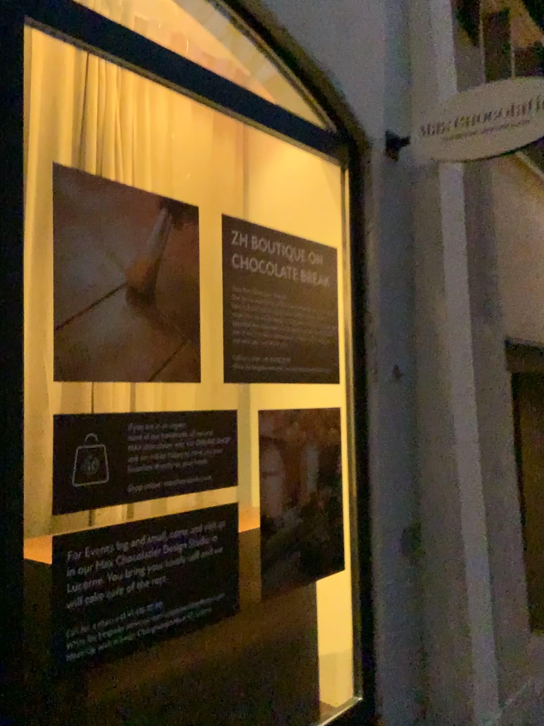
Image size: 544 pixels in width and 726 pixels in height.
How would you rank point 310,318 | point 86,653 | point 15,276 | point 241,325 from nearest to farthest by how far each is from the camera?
point 15,276
point 86,653
point 241,325
point 310,318

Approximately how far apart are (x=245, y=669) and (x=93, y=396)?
98 cm

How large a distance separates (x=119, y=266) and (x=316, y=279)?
0.91 m

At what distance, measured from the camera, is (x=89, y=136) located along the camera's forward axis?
2.50 meters

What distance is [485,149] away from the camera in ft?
8.44

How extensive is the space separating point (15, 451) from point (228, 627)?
0.96 meters

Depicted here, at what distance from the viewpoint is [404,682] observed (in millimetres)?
2745

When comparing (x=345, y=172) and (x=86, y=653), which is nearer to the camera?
(x=86, y=653)

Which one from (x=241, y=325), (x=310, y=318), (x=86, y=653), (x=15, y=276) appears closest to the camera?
(x=15, y=276)

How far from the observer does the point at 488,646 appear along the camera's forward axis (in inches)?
117

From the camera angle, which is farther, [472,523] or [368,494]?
[472,523]

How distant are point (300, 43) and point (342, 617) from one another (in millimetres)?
2158

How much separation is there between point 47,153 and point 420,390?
1715 mm

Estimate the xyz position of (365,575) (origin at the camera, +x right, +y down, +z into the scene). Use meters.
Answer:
(0.36, 0.81, 2.65)

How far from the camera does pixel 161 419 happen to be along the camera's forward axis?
6.21 feet

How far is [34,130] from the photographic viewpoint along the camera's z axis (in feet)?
7.13

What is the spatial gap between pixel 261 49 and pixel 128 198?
2.89ft

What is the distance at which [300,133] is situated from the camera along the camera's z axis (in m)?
2.46

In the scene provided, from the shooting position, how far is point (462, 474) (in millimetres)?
2924

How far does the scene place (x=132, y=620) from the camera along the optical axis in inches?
69.8

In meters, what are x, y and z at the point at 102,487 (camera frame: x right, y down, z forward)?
(-0.42, 0.31, 1.72)

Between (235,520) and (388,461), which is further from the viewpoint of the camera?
(388,461)

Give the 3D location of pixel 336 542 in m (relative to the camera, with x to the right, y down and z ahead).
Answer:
(0.23, 0.66, 2.54)
